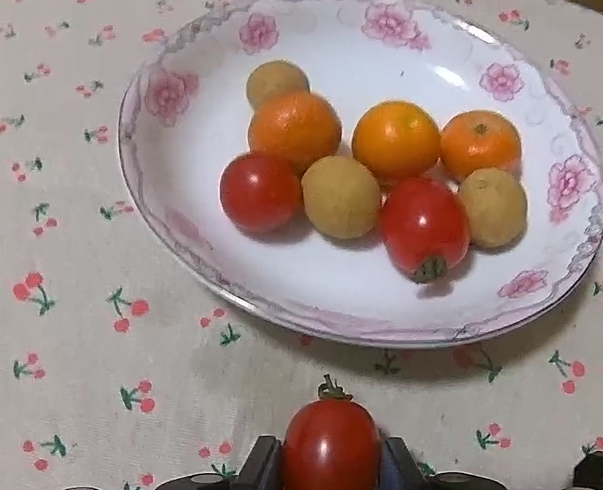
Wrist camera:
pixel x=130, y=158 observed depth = 19 cm
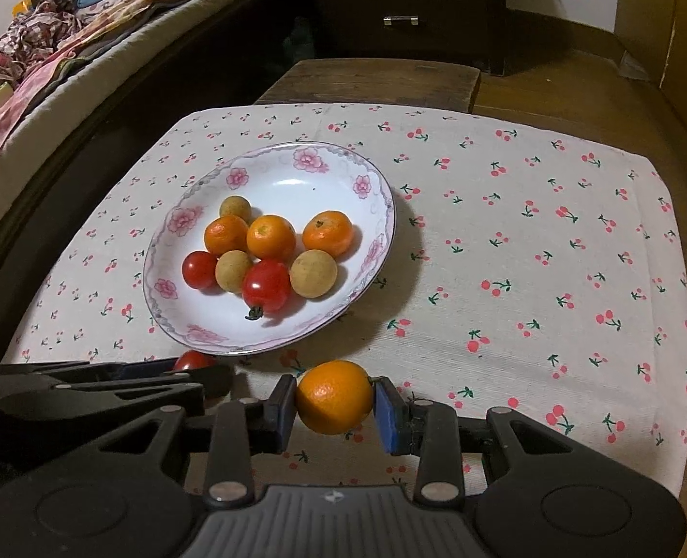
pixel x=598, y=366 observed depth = 17 cm
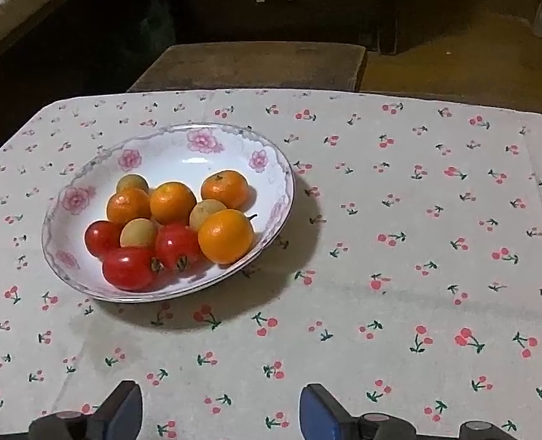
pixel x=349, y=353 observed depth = 26 cm
